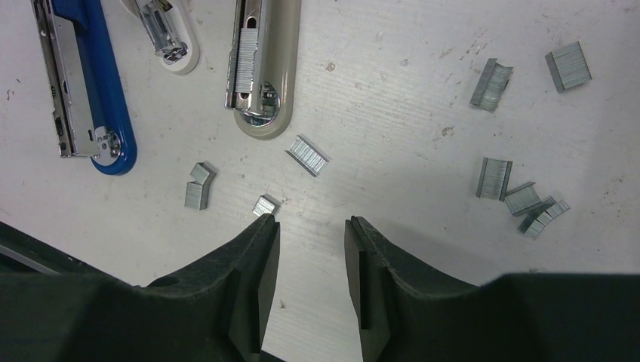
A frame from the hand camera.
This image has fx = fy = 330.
The gap between the jaw tips and the blue stapler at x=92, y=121 is about 175mm.
Straight-line range from the fingertips to the silvery staple strip at x=496, y=73: 125mm.
